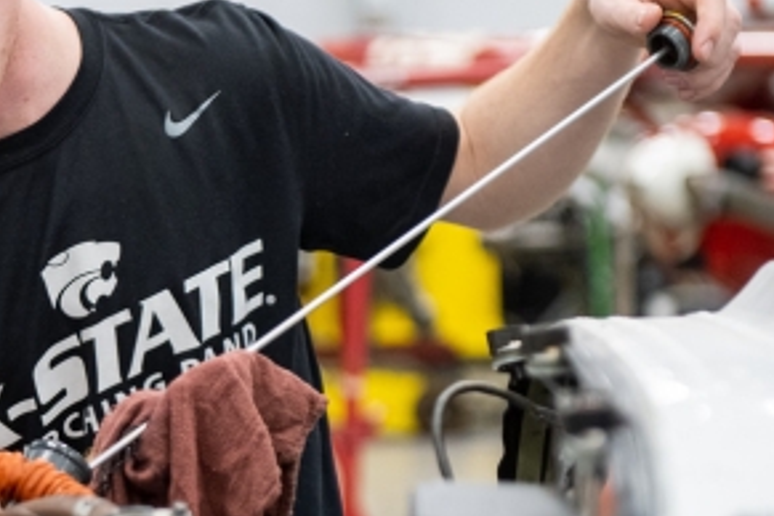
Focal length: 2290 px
Operator: Looking at this photo, what's the depth of the machine part @ 432,219? I need it in metres.
Robot: The machine part @ 432,219 lies at roughly 1.82 m from the camera.
